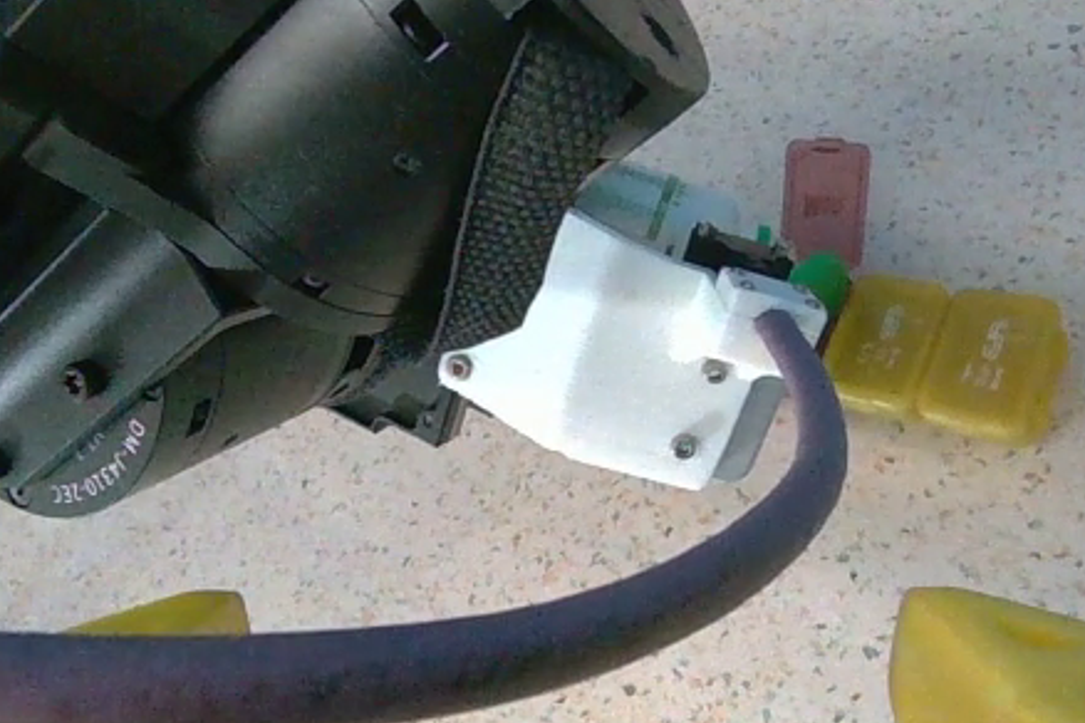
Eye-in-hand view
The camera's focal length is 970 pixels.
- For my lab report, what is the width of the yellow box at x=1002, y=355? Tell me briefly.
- 0.031 meters wide.
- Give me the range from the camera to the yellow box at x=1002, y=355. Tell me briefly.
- Roughly 0.255 meters from the viewpoint.
